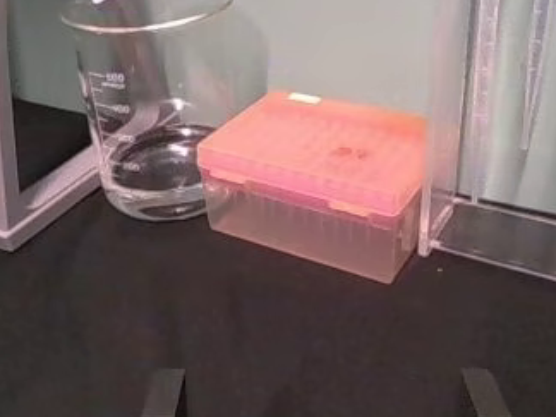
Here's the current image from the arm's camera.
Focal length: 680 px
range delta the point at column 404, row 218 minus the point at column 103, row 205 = -92 mm
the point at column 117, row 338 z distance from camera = 317 mm
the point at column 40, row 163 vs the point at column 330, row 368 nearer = the point at column 330, row 368
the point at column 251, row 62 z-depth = 431 mm
